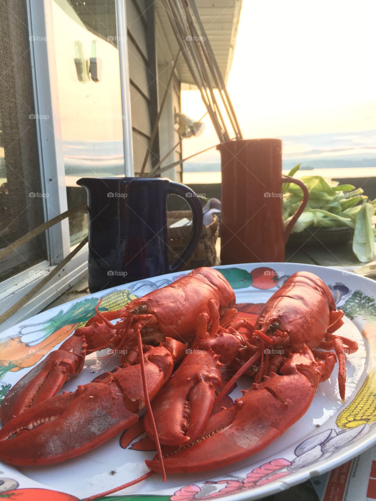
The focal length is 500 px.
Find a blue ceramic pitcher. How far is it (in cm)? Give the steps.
Position in the image: (132, 228)
Endpoints: (93, 291), (163, 179)
Size in pixels = √((163 - 93)² + (291 - 179)²) = 132 px
Physical size ≈ 17.2 cm
Depth = focal length × physical size / size in pixels = 500 × 17.2 / 132 = 65.2 cm
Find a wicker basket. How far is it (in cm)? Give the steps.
Position in the image: (183, 237)
Endpoints: (167, 218), (215, 261)
Size in pixels = √((215 - 167)² + (261 - 218)²) = 64 px
Physical size ≈ 10.6 cm
Depth = focal length × physical size / size in pixels = 500 × 10.6 / 64 = 82.8 cm
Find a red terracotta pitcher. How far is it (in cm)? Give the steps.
Position in the image: (254, 202)
Endpoints: (253, 139), (255, 261)
Size in pixels = √((255 - 253)² + (261 - 139)²) = 122 px
Physical size ≈ 19.2 cm
Depth = focal length × physical size / size in pixels = 500 × 19.2 / 122 = 78.7 cm
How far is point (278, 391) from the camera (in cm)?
42.3
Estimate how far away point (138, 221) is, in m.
0.640
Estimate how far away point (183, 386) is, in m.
0.443
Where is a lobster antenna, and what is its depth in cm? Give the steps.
Position in the image: (148, 403)
Endpoints: (136, 323), (163, 481)
Size in pixels = √((163 - 136)² + (481 - 323)²) = 160 px
Physical size ≈ 13.4 cm
Depth = focal length × physical size / size in pixels = 500 × 13.4 / 160 = 41.9 cm
